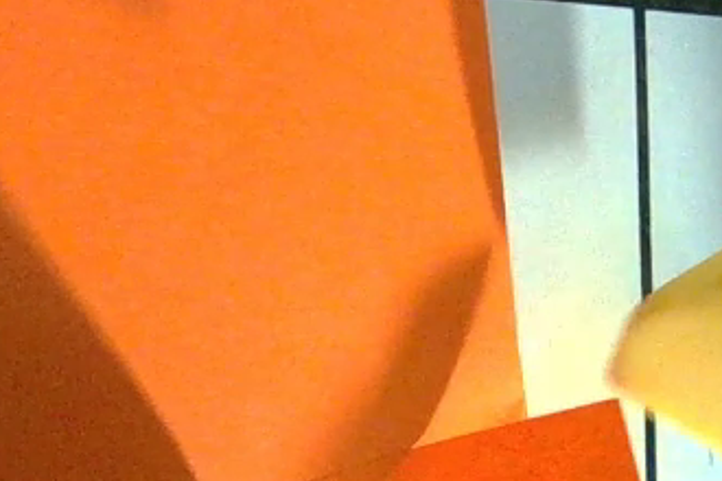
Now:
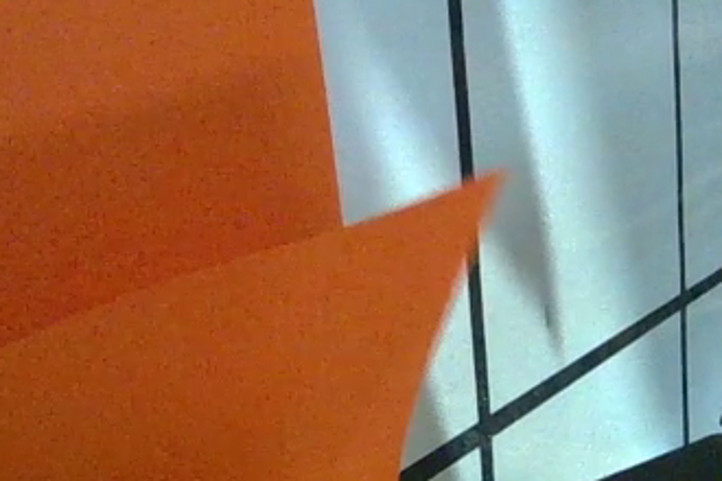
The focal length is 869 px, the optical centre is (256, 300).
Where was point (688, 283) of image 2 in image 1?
out of view
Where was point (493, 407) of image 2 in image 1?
out of view
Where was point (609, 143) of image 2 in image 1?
out of view
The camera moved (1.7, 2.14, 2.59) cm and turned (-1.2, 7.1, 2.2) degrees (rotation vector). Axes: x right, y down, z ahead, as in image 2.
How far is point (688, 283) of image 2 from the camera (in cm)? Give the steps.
Same point in image 1: out of view, so can't triangulate
Depth ≈ 21.3 cm
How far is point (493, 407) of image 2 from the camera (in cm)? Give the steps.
Same point in image 1: out of view, so can't triangulate
Depth ≈ 14.2 cm
